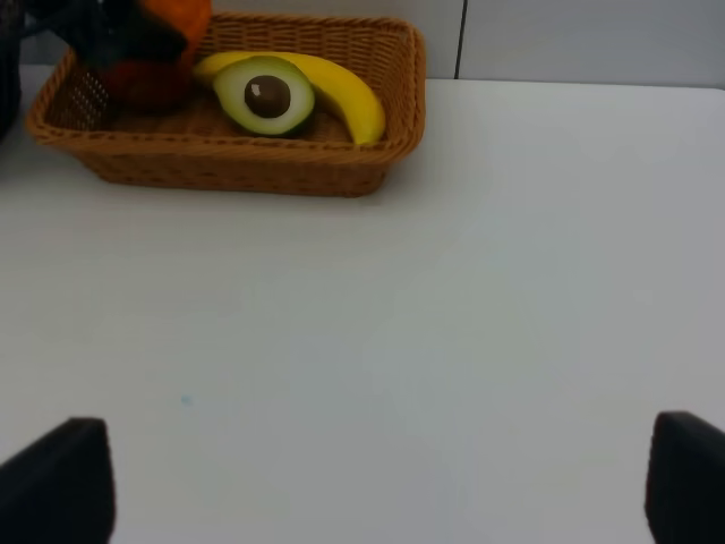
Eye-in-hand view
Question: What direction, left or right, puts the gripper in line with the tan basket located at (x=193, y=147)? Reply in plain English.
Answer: To reach the tan basket located at (x=193, y=147), the hand has to go left.

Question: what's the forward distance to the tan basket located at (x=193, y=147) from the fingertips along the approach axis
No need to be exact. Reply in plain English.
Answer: The forward distance from the fingertips along the gripper's axis to the tan basket located at (x=193, y=147) is 0.39 metres.

